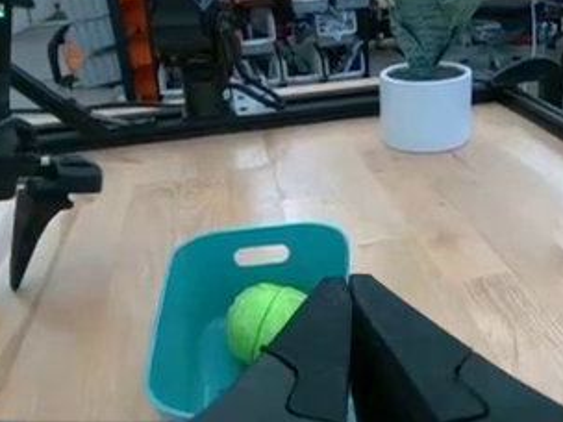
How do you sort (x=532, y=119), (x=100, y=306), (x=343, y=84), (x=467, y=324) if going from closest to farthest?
(x=467, y=324) < (x=100, y=306) < (x=532, y=119) < (x=343, y=84)

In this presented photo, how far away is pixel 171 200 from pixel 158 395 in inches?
12.11

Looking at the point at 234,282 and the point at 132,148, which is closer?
the point at 234,282

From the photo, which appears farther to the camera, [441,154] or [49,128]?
[49,128]

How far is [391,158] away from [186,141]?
0.245 meters

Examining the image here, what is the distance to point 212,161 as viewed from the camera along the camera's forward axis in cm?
63.1

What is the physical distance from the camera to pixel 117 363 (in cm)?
35.1

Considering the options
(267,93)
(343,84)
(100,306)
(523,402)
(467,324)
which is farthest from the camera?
(343,84)

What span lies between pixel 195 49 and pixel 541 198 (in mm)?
400

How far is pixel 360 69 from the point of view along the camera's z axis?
2.182 meters

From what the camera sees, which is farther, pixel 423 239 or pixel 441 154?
pixel 441 154

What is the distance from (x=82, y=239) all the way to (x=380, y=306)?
17.45 inches

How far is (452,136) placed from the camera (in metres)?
0.607

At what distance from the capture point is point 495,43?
10.447 feet

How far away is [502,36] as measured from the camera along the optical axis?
3.178 meters

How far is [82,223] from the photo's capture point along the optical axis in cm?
52.5

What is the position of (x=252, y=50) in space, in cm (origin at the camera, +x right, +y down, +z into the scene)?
(-10.0, -56.3, 209.1)

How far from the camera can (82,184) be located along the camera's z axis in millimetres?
425

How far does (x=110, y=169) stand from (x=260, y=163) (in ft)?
0.530

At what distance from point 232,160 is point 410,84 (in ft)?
0.648

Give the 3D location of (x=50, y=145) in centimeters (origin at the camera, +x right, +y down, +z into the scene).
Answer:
(-26.3, -7.6, 68.4)

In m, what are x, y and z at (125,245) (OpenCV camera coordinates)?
(-0.124, 0.027, 0.479)

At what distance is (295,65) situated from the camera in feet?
7.066
